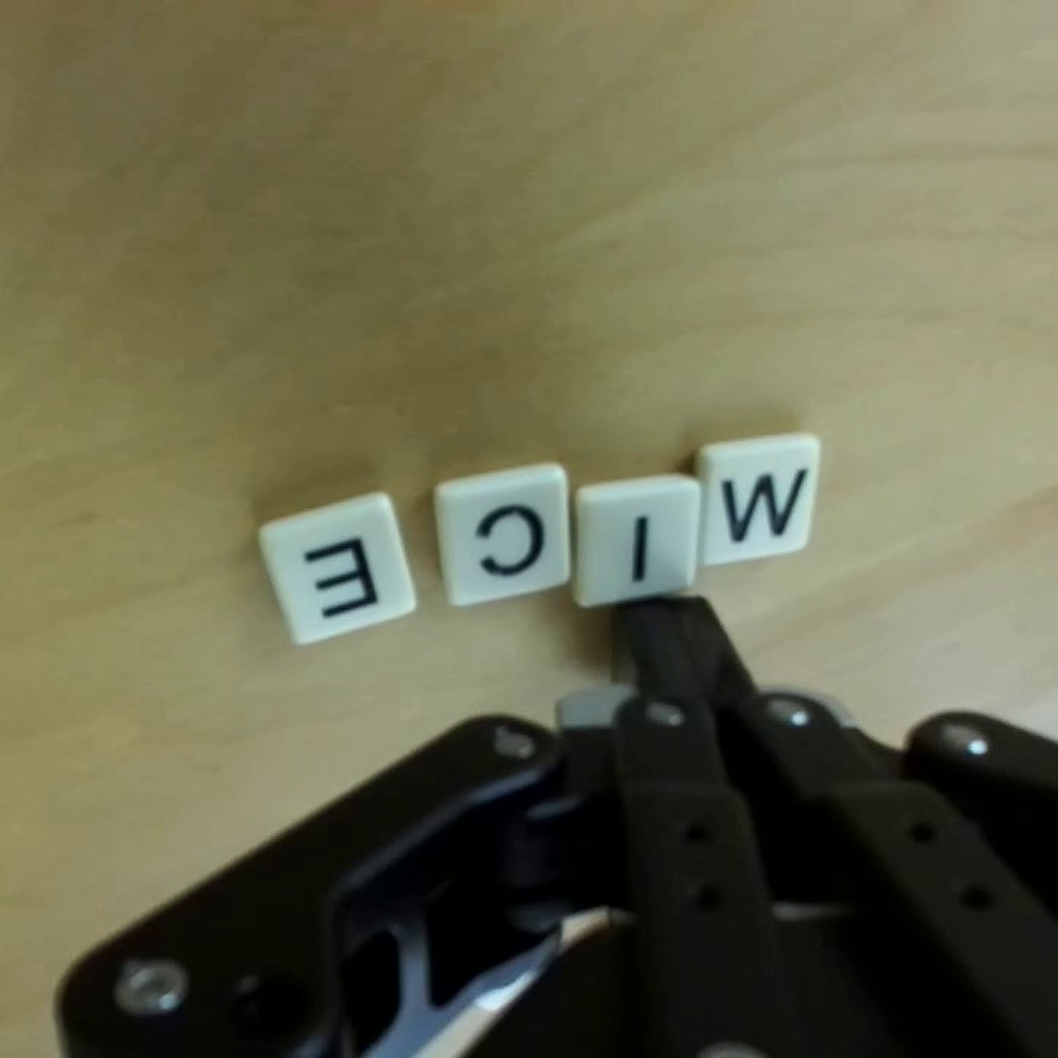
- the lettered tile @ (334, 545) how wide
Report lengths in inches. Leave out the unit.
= 0.7
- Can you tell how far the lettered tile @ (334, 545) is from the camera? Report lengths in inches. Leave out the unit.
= 5.7
